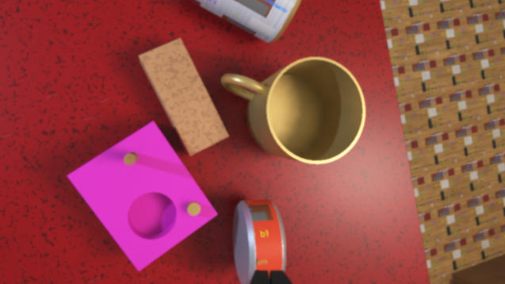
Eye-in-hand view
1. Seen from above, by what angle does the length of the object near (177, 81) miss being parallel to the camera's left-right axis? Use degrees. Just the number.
63
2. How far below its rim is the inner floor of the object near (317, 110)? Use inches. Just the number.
3
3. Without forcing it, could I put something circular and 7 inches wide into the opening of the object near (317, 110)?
Nope
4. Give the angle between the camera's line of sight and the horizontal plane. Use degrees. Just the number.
76
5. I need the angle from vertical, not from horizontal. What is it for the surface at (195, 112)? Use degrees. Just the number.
90
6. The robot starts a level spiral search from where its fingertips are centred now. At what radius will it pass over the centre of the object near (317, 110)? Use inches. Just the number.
5
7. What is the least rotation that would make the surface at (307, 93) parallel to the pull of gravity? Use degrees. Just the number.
90
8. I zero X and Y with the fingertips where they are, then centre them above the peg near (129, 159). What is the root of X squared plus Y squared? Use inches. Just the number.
3
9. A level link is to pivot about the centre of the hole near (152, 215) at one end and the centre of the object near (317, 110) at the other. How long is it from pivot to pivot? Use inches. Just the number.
7
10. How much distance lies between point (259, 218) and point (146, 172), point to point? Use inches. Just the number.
4
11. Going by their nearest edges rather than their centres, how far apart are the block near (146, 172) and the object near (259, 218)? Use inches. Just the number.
1
